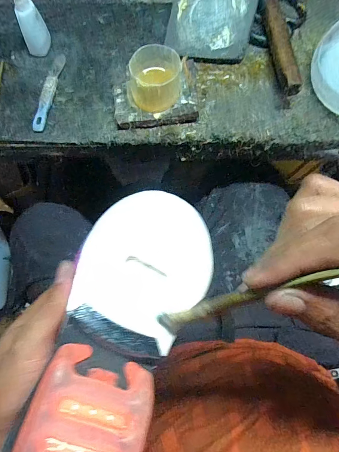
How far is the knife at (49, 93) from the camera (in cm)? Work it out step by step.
Opposite edges: (61, 54), (35, 133)
Actual size across the view: about 12.4 cm
Size in the image = sqrt((61 - 35)^2 + (133 - 54)^2) = 83 px
Focal length: about 290 px
Depth = focal length * actual size / size in the image = 290 * 12.4 / 83 = 43.3 cm
